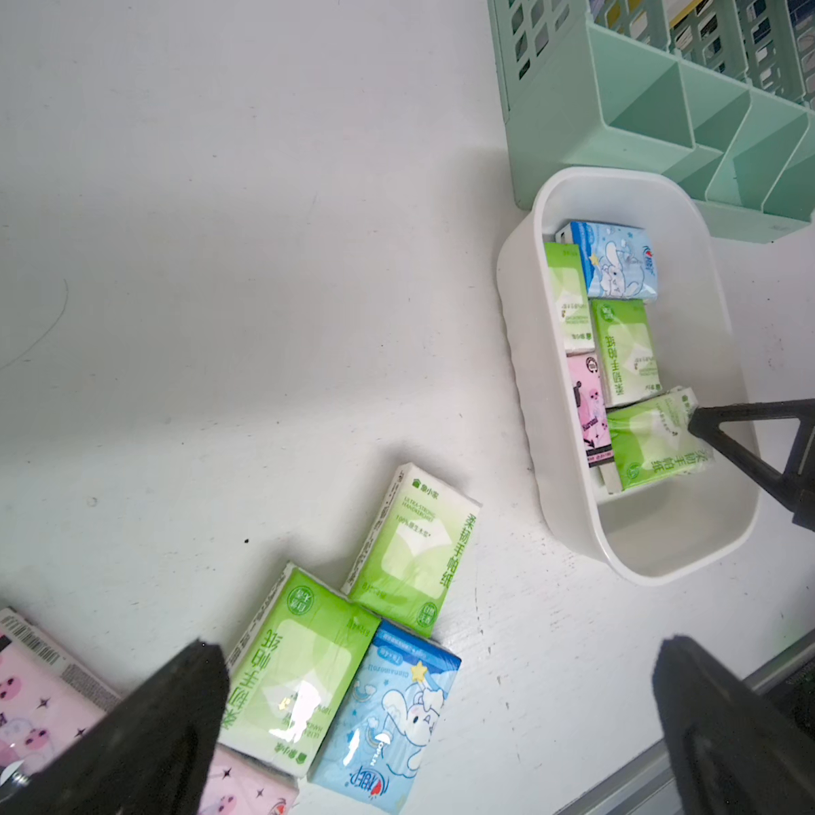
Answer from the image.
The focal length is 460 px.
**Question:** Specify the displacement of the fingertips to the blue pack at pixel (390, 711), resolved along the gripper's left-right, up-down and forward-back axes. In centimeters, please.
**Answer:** left 2.6 cm / down 14.7 cm / forward 7.8 cm

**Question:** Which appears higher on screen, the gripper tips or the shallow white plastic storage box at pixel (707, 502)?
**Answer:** the shallow white plastic storage box at pixel (707, 502)

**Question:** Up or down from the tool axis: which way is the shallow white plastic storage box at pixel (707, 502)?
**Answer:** down

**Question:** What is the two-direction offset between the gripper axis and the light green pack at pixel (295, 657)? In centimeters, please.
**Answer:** left 7.0 cm / down 11.0 cm

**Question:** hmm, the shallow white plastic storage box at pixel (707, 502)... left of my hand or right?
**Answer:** right

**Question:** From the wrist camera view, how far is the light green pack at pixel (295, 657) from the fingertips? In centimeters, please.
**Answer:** roughly 15.2 cm

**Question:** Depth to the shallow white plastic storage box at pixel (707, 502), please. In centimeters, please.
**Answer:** roughly 33.5 cm

